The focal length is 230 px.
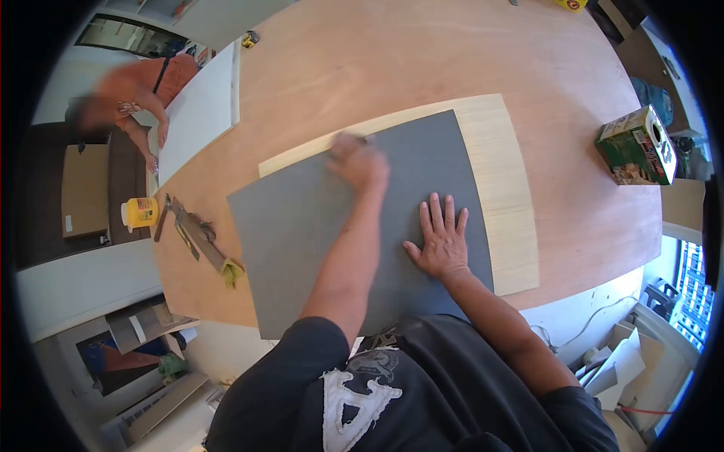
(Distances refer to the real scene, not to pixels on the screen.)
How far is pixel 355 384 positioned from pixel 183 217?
0.970 m

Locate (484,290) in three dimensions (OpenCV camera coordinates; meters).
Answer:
(0.219, 0.108, 0.384)

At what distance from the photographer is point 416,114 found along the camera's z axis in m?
0.454

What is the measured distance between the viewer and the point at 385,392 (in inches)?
7.43

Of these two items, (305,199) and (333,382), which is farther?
(305,199)

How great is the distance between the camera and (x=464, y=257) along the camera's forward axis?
1.531 feet

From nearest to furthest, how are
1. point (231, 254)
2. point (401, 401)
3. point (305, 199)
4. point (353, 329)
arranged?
point (401, 401) → point (353, 329) → point (305, 199) → point (231, 254)

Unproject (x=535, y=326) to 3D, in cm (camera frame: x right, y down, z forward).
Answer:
(113.5, 63.4, 116.4)

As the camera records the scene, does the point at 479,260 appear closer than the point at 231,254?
Yes

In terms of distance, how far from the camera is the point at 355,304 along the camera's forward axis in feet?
1.100

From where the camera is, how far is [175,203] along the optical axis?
78.4 cm

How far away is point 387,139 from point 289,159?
0.263m

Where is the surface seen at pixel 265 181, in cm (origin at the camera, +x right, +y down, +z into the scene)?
(-28.9, -14.6, 60.1)

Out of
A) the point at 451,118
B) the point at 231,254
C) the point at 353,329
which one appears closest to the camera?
the point at 353,329

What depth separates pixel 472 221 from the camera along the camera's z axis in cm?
47.7

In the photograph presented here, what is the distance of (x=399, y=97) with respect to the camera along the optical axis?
49.3 centimetres

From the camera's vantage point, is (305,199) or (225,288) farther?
(225,288)

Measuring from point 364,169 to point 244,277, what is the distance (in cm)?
55.5

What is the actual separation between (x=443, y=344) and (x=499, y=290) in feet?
0.917

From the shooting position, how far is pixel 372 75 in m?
0.503

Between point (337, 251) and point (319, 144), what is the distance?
11.95 inches

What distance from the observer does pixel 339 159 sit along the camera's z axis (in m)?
0.517

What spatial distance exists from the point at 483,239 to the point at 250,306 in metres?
0.754
